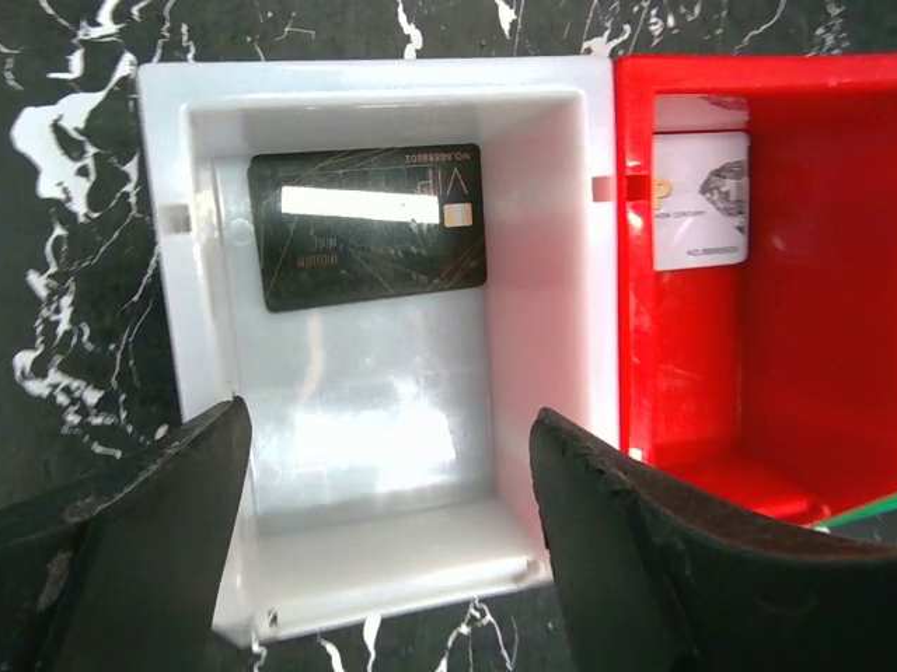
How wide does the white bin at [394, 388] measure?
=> Just about 12.0 centimetres.
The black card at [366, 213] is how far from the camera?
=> I'd say 22.4 centimetres.
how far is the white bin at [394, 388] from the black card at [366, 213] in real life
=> Straight line: 6.8 centimetres.
